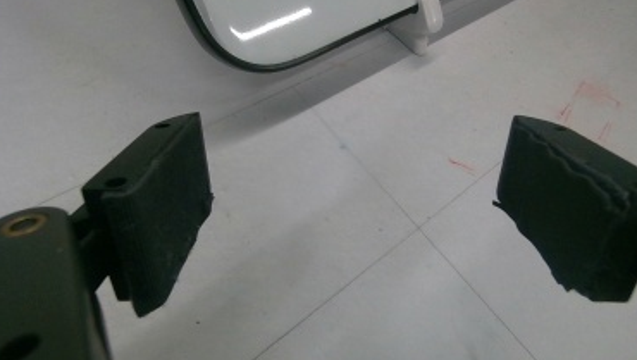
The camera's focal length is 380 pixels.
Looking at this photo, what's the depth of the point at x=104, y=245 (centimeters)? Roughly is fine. It's roughly 7 cm from the lens.
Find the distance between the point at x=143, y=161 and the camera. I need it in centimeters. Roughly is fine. Its depth is about 8 cm.
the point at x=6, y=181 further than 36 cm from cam no
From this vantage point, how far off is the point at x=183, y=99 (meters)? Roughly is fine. It's about 0.18 m away.
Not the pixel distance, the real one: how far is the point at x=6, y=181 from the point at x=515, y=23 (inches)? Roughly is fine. Close to 11 in.
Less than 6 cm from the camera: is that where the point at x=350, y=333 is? no
